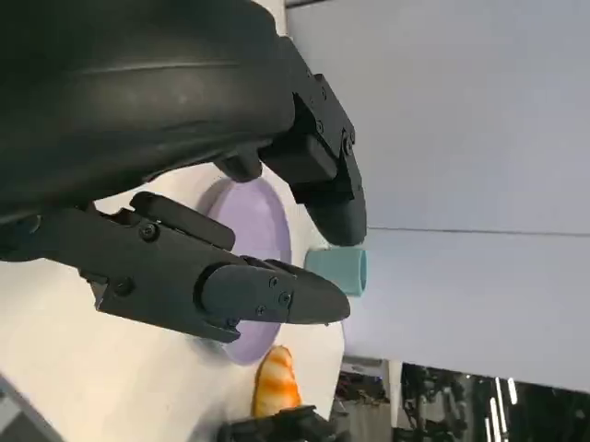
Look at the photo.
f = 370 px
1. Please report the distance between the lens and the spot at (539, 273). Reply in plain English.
62 cm, roughly.
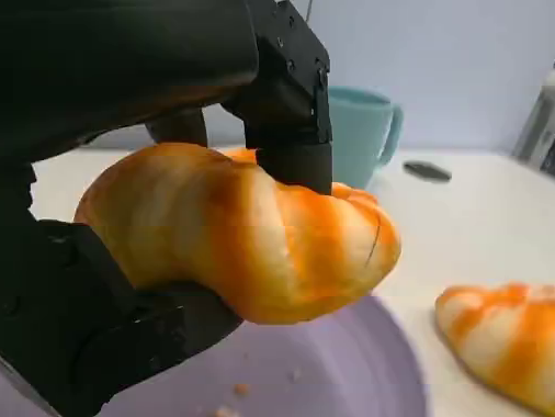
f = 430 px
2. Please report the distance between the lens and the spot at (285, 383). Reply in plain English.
21 cm, roughly.
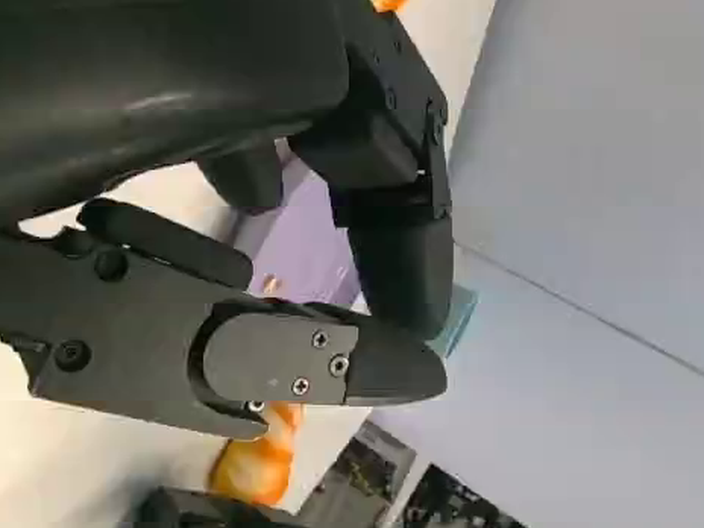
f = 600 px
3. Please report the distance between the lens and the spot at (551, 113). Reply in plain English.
58 cm, roughly.
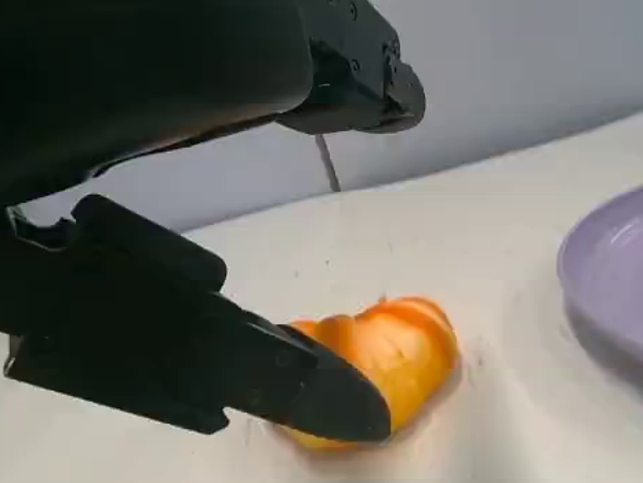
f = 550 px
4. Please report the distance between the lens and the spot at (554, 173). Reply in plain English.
48 cm, roughly.
